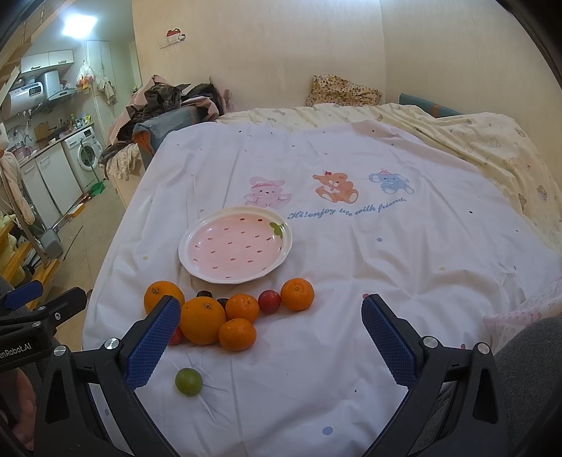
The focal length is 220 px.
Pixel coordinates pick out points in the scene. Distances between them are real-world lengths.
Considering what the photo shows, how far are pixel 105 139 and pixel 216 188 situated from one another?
288.4cm

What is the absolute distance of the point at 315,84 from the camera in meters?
1.447

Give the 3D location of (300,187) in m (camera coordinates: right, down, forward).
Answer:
(0.048, -0.101, 0.529)

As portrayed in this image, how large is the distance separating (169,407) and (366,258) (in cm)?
34.8

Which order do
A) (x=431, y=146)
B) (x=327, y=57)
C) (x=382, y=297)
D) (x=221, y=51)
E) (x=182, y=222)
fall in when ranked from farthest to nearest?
1. (x=327, y=57)
2. (x=221, y=51)
3. (x=431, y=146)
4. (x=182, y=222)
5. (x=382, y=297)

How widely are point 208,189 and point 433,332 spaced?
1.819 feet

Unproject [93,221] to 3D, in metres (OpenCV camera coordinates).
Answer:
(-1.677, -0.080, 1.440)

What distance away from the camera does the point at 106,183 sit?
209.2cm

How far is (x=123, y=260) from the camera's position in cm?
32.6

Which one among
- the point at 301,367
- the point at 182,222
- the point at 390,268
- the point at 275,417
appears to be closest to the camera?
the point at 275,417

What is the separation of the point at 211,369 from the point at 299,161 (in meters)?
0.580

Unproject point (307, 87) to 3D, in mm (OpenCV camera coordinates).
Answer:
(229, -1144, 1514)

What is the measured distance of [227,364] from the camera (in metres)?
0.208

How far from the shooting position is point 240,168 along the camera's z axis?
611 millimetres

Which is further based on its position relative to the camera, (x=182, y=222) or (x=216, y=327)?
(x=182, y=222)

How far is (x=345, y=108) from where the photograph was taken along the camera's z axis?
3.873 feet

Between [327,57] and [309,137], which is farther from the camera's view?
[327,57]

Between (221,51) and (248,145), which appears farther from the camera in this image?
(221,51)

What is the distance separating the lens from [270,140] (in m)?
0.782

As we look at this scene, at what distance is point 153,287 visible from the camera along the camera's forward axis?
10.16 inches

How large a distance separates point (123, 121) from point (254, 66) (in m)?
1.140

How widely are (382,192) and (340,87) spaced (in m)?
1.417

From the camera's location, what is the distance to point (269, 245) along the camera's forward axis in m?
0.390
